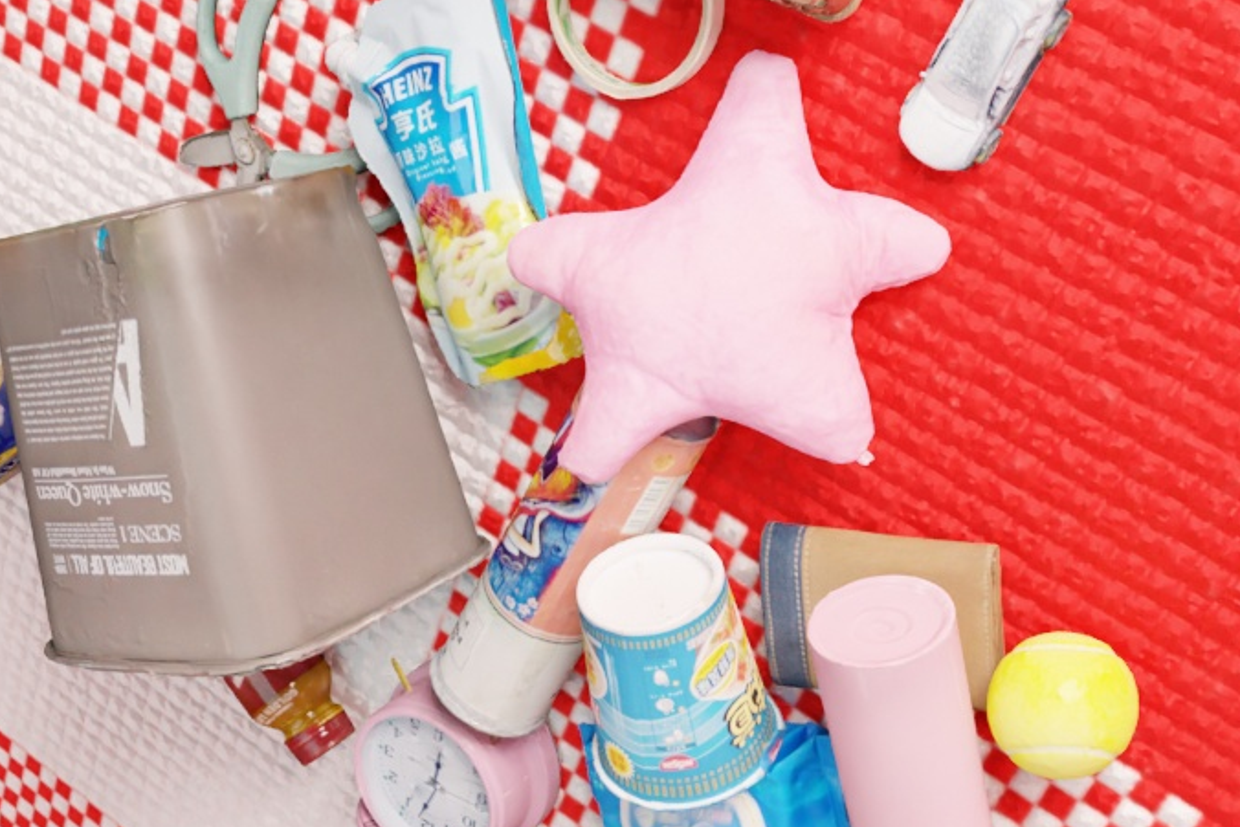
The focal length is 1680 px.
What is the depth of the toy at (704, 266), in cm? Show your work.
Opposite edges: (508, 250), (952, 250)
True span across the view ≈ 19.6 cm
Span in the image = 952 - 508 = 444 px
Depth = focal length × true span / span in the image = 1680 × 19.6 / 444 = 74.2 cm
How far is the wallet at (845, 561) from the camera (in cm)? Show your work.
Opposite edges: (761, 604), (1003, 628)
True span across the view ≈ 11.5 cm
Span in the image = √((1003 - 761)² + (628 - 604)²) = 243 px
Depth = focal length × true span / span in the image = 1680 × 11.5 / 243 = 79.5 cm
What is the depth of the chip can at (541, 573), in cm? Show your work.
Opposite edges: (693, 419), (507, 738)
True span across the view ≈ 18.9 cm
Span in the image = √((693 - 507)² + (738 - 419)²) = 369 px
Depth = focal length × true span / span in the image = 1680 × 18.9 / 369 = 86.0 cm
